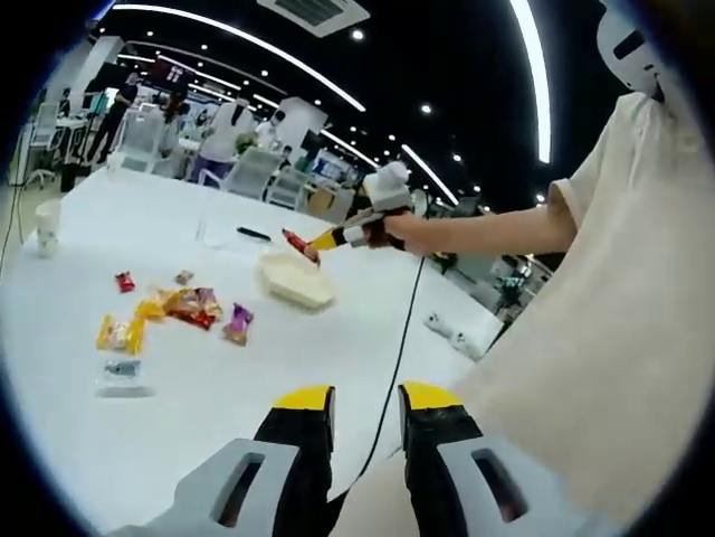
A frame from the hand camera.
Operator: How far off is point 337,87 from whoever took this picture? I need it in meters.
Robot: Around 3.127 m.
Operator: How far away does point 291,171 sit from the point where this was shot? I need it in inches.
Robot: Looks like 112.4 in.
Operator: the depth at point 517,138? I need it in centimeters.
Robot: Maybe 250.2 cm.
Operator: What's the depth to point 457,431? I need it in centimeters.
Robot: Roughly 6.5 cm.
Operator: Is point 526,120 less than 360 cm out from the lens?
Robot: Yes.
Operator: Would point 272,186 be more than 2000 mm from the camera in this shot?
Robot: Yes.
